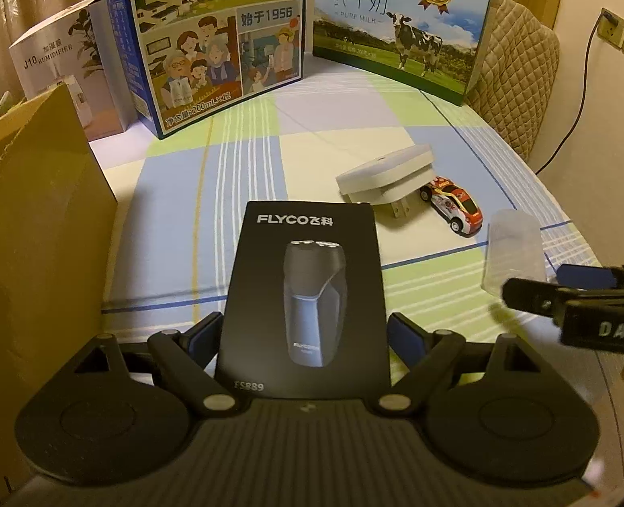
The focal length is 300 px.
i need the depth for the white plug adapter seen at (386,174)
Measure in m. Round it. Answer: 0.19 m
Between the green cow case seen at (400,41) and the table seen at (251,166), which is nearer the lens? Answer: the table
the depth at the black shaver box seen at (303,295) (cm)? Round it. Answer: 13 cm
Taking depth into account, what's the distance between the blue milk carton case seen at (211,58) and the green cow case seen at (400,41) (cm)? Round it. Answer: 27 cm
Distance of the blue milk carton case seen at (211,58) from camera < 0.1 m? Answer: no
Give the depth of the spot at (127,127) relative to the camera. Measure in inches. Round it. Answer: 12 in
